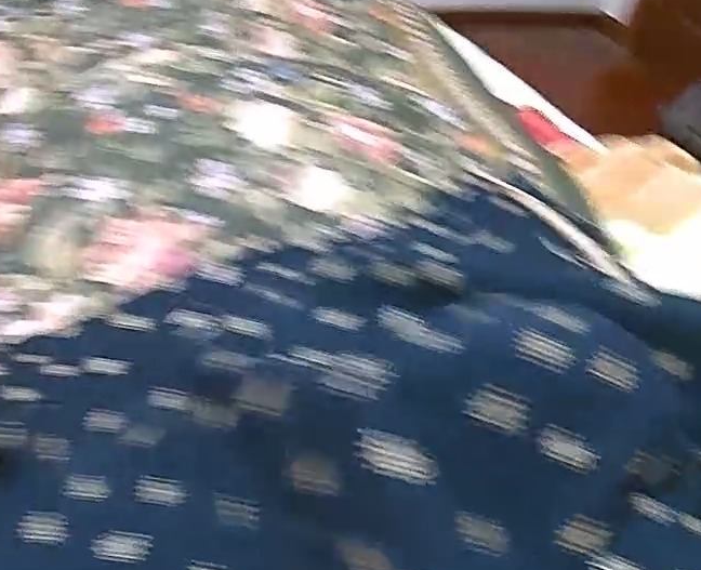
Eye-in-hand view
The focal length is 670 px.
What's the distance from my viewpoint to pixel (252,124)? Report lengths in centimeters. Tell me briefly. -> Pixel (252,124) sits 42.5 centimeters from the camera.
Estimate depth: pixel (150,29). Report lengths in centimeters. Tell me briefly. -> From the lens, pixel (150,29) is about 55.0 centimeters away.
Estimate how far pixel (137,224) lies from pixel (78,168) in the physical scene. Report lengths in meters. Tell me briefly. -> The straight-line distance between pixel (78,168) and pixel (137,224) is 0.066 meters.
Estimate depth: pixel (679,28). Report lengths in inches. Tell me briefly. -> Pixel (679,28) appears at a camera distance of 74.5 inches.
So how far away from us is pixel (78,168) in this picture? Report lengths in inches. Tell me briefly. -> Looking through the camera, pixel (78,168) is about 15.1 inches away.
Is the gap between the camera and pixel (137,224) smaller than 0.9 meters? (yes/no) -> Yes.
